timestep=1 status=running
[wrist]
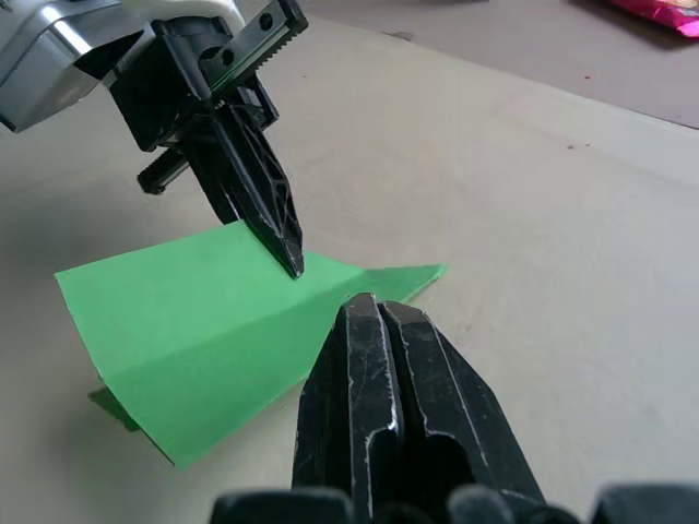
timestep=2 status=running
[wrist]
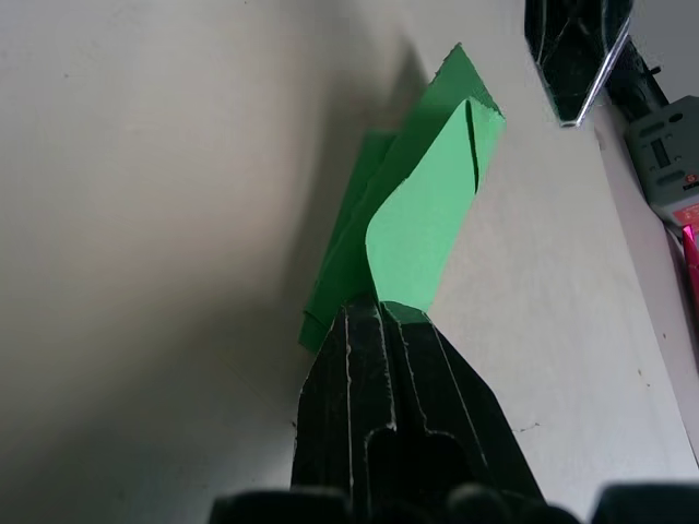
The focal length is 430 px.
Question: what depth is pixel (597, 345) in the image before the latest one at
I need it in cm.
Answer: 16.4

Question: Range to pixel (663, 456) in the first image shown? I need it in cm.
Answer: 13.5

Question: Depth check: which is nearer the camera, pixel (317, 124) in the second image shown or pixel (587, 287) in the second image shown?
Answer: pixel (317, 124) in the second image shown

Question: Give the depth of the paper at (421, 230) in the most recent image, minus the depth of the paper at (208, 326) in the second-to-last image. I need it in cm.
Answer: -2.8

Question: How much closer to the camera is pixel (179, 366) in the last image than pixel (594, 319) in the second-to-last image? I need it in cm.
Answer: 9.3

